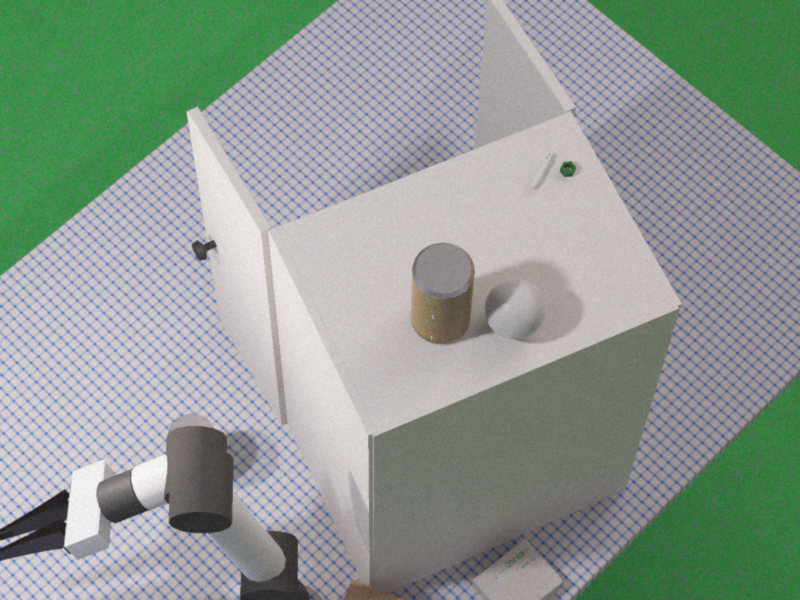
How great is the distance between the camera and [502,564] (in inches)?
107.16

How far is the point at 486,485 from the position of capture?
8.297 feet

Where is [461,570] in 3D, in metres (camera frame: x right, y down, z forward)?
(0.081, 0.358, 2.746)

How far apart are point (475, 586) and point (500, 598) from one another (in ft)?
0.13

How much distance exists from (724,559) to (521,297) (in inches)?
56.26

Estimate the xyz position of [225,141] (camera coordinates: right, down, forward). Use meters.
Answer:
(-0.255, -0.232, 3.032)

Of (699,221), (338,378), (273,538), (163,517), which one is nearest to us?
(338,378)

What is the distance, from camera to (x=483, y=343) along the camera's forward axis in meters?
2.27

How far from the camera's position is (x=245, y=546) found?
2.42 metres

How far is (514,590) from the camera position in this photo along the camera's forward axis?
106.55 inches

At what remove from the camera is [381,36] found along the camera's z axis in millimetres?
3116

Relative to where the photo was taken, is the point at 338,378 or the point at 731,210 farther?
the point at 731,210

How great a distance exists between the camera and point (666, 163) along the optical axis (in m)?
3.02

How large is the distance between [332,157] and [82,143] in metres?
0.98

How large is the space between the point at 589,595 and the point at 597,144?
2.801 ft

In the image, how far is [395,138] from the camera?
303.8cm

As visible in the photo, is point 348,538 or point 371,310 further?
point 348,538
